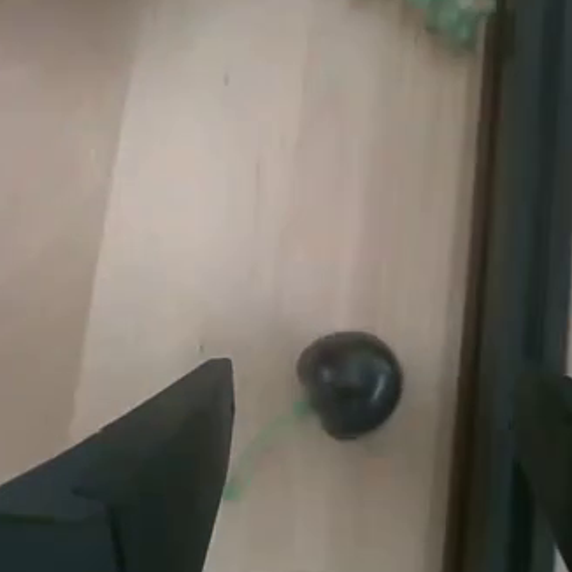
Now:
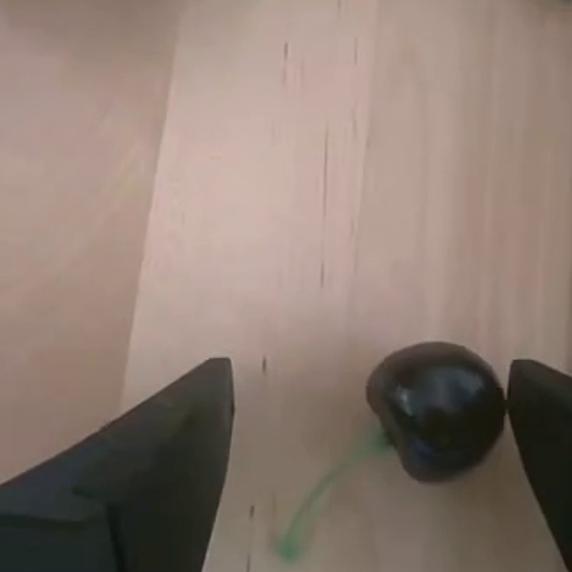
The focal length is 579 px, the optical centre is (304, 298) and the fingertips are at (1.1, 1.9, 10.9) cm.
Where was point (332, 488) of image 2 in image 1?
[262, 445]
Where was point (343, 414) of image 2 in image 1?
[273, 386]
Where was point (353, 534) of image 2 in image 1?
[279, 481]
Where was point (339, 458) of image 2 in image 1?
[270, 421]
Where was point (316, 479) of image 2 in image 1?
[251, 438]
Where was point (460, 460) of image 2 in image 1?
[367, 423]
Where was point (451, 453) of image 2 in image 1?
[361, 418]
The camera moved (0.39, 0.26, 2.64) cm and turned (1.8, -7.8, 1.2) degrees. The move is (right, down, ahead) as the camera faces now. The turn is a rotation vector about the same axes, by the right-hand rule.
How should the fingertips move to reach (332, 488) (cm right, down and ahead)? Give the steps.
In image 1: (262, 445)
Lens distortion: small
With the camera's turn undone = (262, 445) rotated by (-1.8, 7.8, -1.2) degrees = (344, 465)
Parallax in y = 465 − 488 = -23 px
Pixels from centre = 465 − 298 = 167 px
Depth = (focal length × move down − pixels from centre × move ahead) ÷ parallax = (579 × 0.26 − 167 × 2.64) ÷ (-23) = (150.54 − 440.88) ÷ (-23) = -290.34 ÷ (-23) = 12.6 cm
Right of the camera = (x − centre x) × depth ÷ focal length = (332 − 304) × 12.6 ÷ 579 = 0.6 cm
Down from the camera = (y − centre y) × depth ÷ focal length = (488 − 298) × 12.6 ÷ 579 = 4.1 cm
Offset = (right, down, depth) − fingertips = (0.6, 4.1, 12.6) − (1.1, 1.9, 10.9) = (-0.5, 2.2, 1.7) cm
If I closed now, would that point be between the fingertips? no
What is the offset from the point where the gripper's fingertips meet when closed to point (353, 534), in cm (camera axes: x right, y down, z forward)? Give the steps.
In image 1: (279, 481)
Lens distortion: small
With the camera's turn undone = (279, 481) rotated by (-1.8, 7.8, -1.2) degrees = (362, 502)
Parallax in y = 502 − 534 = -32 px
Pixels from centre = 502 − 298 = 204 px
Depth = (focal length × move down − pixels from centre × move ahead) ÷ parallax = (579 × 0.26 − 204 × 2.64) ÷ (-32) = (150.54 − 538.56) ÷ (-32) = -388.02 ÷ (-32) = 12.1 cm
Right of the camera = (x − centre x) × depth ÷ focal length = (353 − 304) × 12.1 ÷ 579 = 1.0 cm
Down from the camera = (y − centre y) × depth ÷ focal length = (534 − 298) × 12.1 ÷ 579 = 4.9 cm
Offset = (right, down, depth) − fingertips = (1.0, 4.9, 12.1) − (1.1, 1.9, 10.9) = (-0.1, 3.0, 1.2) cm
If I closed now, would that point be between the fingertips? no
